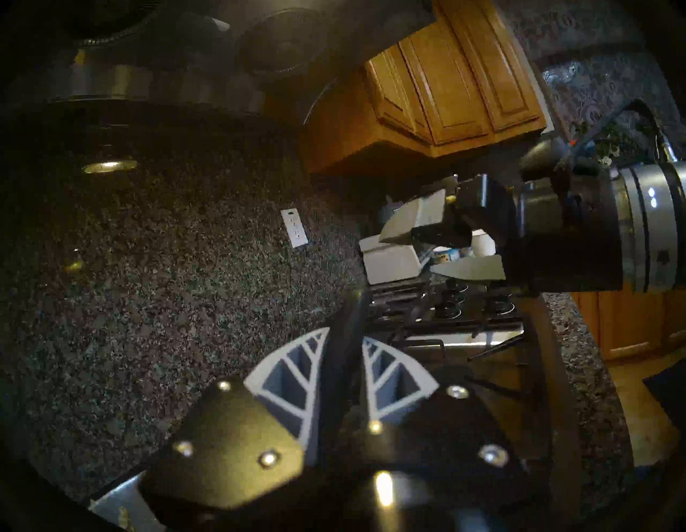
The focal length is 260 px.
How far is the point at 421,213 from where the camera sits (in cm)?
17.1

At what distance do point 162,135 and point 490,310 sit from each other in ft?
2.449

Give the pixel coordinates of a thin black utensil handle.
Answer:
(343,371)

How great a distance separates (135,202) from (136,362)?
28.4cm

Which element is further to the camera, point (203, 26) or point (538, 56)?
point (538, 56)

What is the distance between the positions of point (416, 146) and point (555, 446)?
106.5cm

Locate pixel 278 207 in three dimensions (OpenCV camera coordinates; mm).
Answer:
(-179, -168, 726)

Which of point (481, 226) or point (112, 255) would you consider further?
point (112, 255)

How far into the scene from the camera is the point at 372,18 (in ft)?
1.585

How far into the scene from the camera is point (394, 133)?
2.713 ft

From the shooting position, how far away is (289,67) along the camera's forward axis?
1.861 ft

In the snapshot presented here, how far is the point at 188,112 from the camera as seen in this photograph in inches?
19.70

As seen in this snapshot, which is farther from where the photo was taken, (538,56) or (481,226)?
(538,56)

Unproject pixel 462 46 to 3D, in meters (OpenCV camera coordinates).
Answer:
(0.702, -1.292, 1.287)

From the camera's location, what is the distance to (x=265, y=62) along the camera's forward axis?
0.518 m

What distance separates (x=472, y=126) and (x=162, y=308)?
1.601m

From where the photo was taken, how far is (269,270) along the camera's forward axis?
66.0cm

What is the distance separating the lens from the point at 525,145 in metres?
1.517
